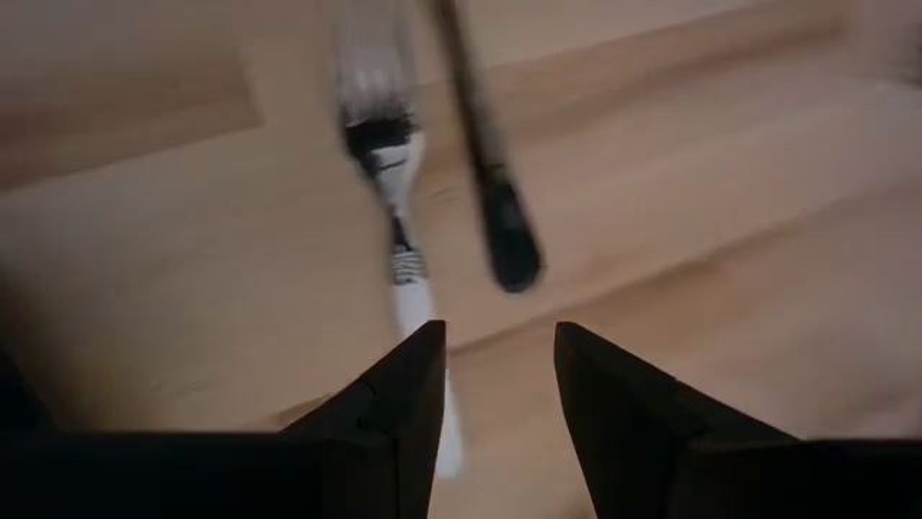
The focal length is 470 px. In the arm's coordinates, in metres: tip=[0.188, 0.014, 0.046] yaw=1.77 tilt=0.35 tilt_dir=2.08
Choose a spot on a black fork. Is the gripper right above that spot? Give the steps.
Black fork: pixel (484, 172)
Going straight down, the gripper lands at: (437, 280)
Error right in the image ≈ 0.017 m
Error up in the image ≈ 0.036 m
Image right, in the arm's axes = (cos(yaw), sin(yaw)) = (cos(1.77), sin(1.77)) = (-0.198, 0.980)
Image up, in the arm's axes = (-sin(yaw), cos(yaw)) = (-0.980, -0.198)
Move = error right · image right + error up · image up = 0.017 · (-0.198, 0.980) + 0.036 · (-0.980, -0.198) = (-0.039, 0.010) m
Goal = tip + move = (0.188, 0.014) + (-0.039, 0.010) = (0.149, 0.024) m
Distance to move = √((-0.039)² + 0.010²) = 0.040 m
Lined up (within 0.02 m)? 0.040 ≥ 0.02, so no
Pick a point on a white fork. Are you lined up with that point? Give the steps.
White fork: pixel (396, 229)
Going straight down, the gripper lands at: (437, 280)
Error right in the image ≈ -0.014 m
Error up in the image ≈ 0.018 m
Image right, in the arm's axes = (cos(yaw), sin(yaw)) = (cos(1.77), sin(1.77)) = (-0.198, 0.980)
Image up, in the arm's axes = (-sin(yaw), cos(yaw)) = (-0.980, -0.198)
Move = error right · image right + error up · image up = -0.014 · (-0.198, 0.980) + 0.018 · (-0.980, -0.198) = (-0.015, -0.017) m
Goal = tip + move = (0.188, 0.014) + (-0.015, -0.017) = (0.173, -0.003) m
Distance to move = √((-0.015)² + (-0.017)²) = 0.023 m
Lined up (within 0.02 m)? 0.023 ≥ 0.02, so no
